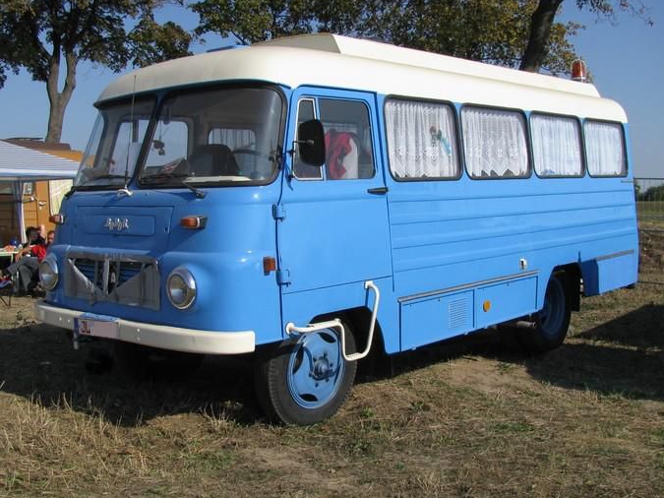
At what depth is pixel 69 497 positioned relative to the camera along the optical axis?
4565mm

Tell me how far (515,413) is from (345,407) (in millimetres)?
1336

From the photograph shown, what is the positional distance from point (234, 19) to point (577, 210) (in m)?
18.4

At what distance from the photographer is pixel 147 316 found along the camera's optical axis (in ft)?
17.9

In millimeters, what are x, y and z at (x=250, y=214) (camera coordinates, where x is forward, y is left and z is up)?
(5193, 529, 226)

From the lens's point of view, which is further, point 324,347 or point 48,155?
point 48,155

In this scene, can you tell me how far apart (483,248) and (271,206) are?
8.85ft

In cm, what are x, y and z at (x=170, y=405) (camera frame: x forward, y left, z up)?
(630, 127, -123)

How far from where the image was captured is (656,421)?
19.8ft

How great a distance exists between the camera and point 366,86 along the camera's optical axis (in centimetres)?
615

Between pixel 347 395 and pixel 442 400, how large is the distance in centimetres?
85

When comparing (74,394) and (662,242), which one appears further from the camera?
(662,242)

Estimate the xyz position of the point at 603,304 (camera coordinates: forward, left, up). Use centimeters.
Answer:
(1191, -403, -82)

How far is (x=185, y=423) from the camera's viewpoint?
5.88 meters

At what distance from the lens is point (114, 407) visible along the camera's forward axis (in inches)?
247

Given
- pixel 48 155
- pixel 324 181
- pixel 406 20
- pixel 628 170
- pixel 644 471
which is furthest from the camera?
pixel 406 20

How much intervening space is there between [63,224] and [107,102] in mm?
1044

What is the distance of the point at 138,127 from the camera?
6081 millimetres

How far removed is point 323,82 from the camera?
5771mm

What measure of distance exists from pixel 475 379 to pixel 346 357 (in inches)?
83.3

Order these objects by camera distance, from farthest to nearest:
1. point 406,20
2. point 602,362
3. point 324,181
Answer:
point 406,20 → point 602,362 → point 324,181

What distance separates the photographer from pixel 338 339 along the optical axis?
6031 mm

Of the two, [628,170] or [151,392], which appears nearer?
[151,392]
